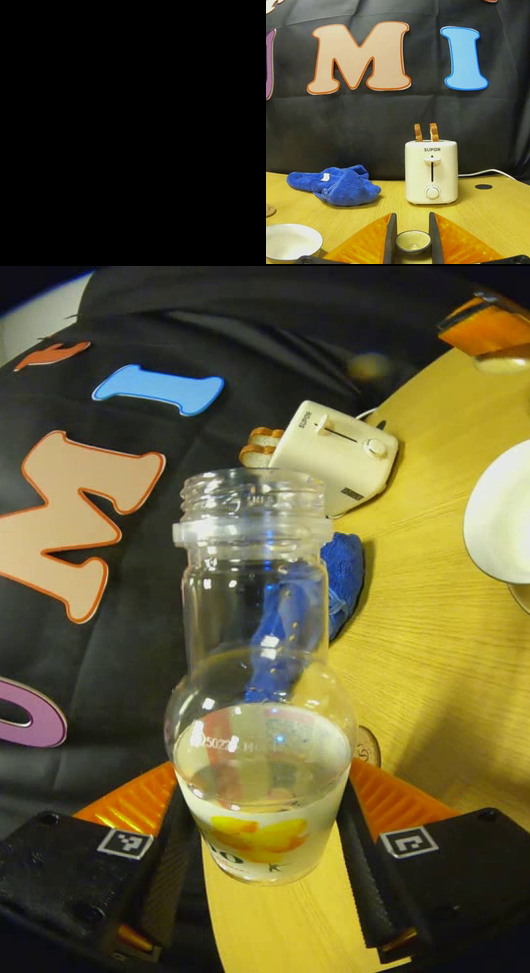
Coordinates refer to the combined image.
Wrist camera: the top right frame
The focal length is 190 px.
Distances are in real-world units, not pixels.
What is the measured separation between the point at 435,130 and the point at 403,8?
0.627 meters

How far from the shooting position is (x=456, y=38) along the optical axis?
25.28 inches

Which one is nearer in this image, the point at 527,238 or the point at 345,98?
the point at 527,238

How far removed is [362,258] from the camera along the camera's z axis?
77mm

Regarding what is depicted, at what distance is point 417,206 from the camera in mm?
430

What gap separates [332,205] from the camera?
42.0cm

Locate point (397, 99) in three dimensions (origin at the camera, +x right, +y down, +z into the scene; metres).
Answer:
(-0.003, -0.134, 0.669)

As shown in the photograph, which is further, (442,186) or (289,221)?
(442,186)

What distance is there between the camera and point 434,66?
0.656 meters

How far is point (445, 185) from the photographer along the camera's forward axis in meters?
0.413

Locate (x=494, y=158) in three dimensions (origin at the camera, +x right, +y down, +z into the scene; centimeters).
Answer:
(37.0, 11.8, 64.8)

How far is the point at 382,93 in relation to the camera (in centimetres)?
66.9

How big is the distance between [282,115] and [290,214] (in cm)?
48.7

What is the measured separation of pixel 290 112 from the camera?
2.173 ft

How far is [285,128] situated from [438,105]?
61.8cm

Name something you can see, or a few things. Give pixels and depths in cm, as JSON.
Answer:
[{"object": "teacup lid", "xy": [413, 241], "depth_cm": 10.5}]

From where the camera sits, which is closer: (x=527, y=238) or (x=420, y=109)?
(x=527, y=238)

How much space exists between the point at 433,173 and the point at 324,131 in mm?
462
